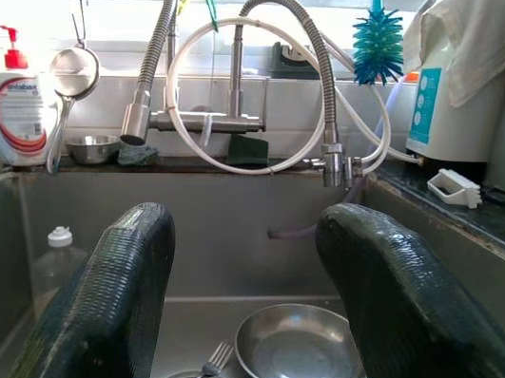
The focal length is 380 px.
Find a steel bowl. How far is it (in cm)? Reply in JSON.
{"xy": [86, 149], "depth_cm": 54.7}
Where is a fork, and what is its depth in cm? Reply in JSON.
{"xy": [213, 368], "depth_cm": 47.5}
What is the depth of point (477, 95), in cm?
46.8
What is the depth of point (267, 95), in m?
0.587
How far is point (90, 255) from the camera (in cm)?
7.1
